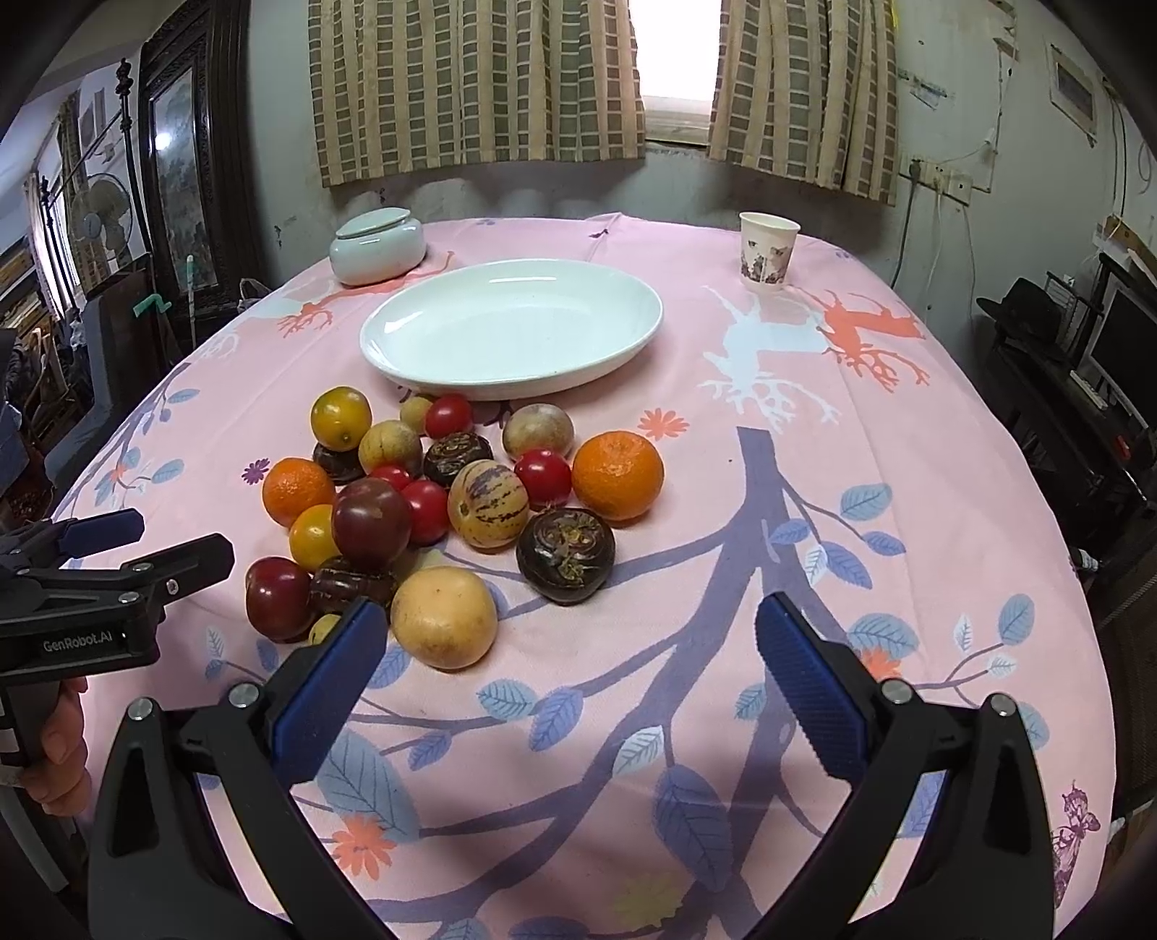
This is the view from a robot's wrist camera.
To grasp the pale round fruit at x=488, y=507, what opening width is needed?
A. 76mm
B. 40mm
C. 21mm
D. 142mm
B
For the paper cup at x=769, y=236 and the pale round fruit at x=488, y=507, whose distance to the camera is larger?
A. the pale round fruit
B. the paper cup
B
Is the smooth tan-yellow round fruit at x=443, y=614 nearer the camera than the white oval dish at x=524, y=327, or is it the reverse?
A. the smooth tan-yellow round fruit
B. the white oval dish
A
